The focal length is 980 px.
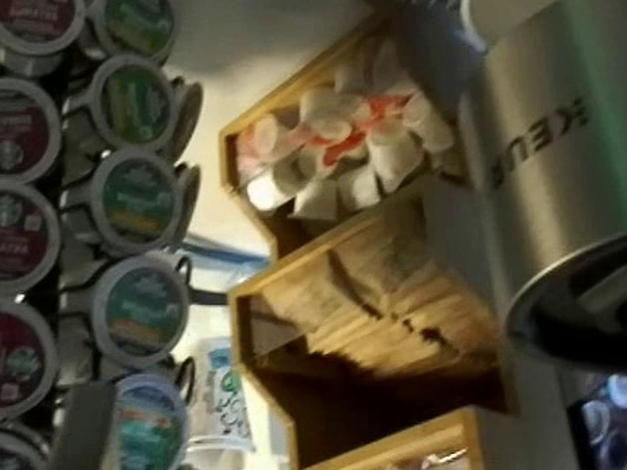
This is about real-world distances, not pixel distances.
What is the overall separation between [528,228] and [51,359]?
19.7 cm

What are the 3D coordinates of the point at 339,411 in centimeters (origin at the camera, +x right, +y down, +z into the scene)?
(1.6, 11.4, 63.3)

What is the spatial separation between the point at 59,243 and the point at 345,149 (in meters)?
0.26

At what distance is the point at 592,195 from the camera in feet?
0.98

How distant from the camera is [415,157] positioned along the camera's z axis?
2.089ft

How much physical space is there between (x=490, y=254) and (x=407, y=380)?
0.31 m

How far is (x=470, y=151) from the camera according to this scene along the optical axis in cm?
35.5

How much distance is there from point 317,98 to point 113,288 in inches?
9.85

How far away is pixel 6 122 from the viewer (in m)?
0.45

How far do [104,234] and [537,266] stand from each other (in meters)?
0.21

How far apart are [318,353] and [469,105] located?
28.3 centimetres

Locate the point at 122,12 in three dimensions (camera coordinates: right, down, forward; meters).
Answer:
(-0.099, -0.115, 0.514)

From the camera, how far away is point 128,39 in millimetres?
512

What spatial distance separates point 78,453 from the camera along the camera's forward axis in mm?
127

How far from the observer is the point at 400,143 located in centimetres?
62.7

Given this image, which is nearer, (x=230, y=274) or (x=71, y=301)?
(x=71, y=301)

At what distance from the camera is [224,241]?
822 mm

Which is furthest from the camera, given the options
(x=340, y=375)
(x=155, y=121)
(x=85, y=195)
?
(x=340, y=375)

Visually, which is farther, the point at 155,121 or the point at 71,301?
the point at 155,121

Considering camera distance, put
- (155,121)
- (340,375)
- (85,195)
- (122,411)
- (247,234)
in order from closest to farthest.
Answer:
(122,411) < (85,195) < (155,121) < (340,375) < (247,234)

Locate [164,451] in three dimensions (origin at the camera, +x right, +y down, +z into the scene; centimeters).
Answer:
(-6.3, 9.2, 41.0)

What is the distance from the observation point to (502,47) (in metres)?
0.34

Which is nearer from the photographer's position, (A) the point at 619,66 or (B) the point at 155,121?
(A) the point at 619,66
